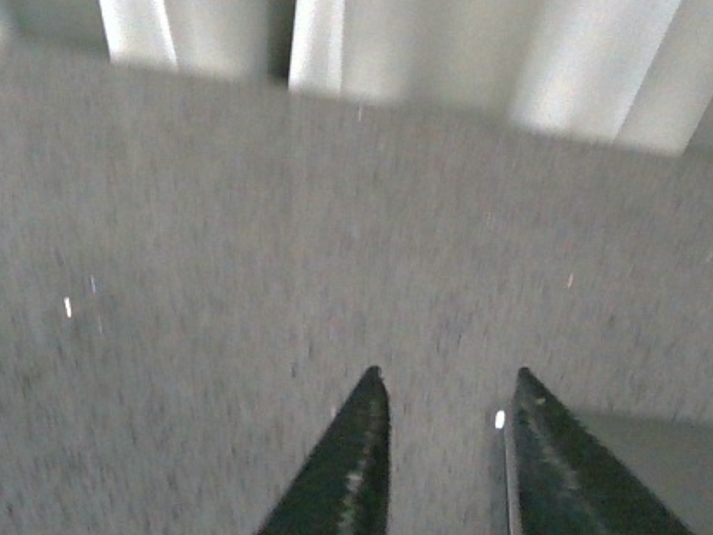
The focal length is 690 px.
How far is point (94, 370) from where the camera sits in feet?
1.008

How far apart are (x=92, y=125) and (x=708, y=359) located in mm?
376

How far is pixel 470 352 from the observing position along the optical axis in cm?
33.7

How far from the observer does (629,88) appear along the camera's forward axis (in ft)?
1.413

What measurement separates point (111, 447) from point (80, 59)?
0.298 metres

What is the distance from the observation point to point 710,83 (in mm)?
430

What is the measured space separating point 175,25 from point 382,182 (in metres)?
0.170

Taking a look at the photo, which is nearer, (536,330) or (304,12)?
(536,330)

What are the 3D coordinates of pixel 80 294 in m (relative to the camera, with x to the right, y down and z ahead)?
(-0.133, 0.013, 0.335)

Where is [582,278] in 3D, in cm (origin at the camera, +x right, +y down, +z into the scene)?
(12.6, 0.6, 37.9)

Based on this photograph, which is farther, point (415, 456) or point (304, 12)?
point (304, 12)

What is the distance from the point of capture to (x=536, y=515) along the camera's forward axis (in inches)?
3.42

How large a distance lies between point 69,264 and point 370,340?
0.155 meters

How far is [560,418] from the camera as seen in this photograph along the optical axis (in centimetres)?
8.4

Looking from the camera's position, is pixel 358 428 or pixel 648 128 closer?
pixel 358 428

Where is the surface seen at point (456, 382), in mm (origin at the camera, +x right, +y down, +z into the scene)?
(47, 54, 324)

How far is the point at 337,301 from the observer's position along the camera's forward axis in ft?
1.148

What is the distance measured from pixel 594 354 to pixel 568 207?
11.0 cm

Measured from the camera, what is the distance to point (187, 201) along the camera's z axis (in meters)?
0.388

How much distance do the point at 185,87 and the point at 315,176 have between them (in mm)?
121

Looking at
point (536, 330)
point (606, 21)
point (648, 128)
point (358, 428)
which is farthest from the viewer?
point (648, 128)

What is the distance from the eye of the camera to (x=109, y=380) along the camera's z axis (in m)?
0.304

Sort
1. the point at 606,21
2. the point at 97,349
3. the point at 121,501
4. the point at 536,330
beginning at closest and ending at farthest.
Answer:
the point at 121,501, the point at 97,349, the point at 536,330, the point at 606,21
